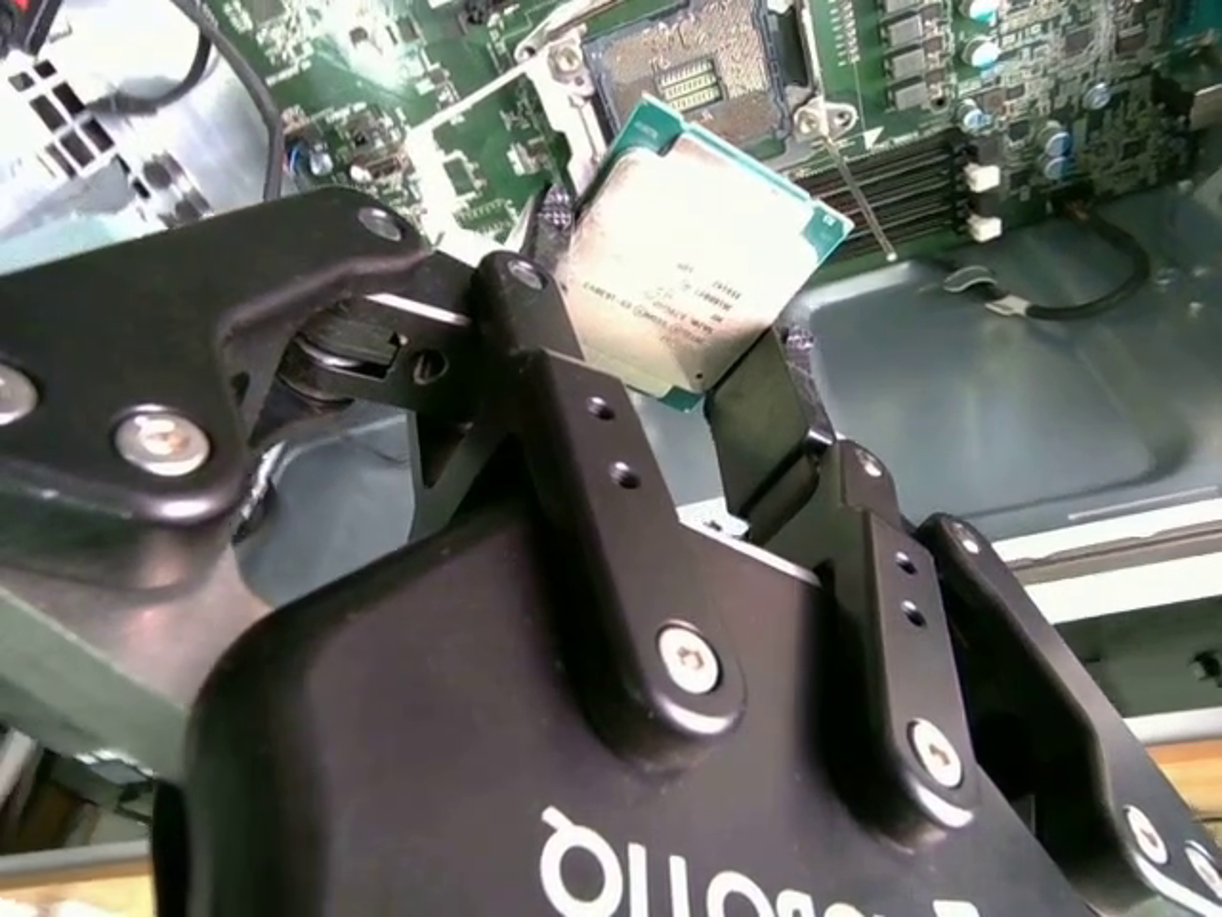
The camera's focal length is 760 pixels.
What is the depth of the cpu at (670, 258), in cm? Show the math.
Actual size ≈ 4.5 cm
Endpoints: (581, 203), (773, 322)
Size in pixels = √((773 - 581)² + (322 - 203)²) = 226 px
Distance = focal length × actual size / size in pixels = 760 × 4.5 / 226 = 15.1 cm
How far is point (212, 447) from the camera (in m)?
0.064
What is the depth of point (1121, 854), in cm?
8.2
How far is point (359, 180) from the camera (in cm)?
28.0
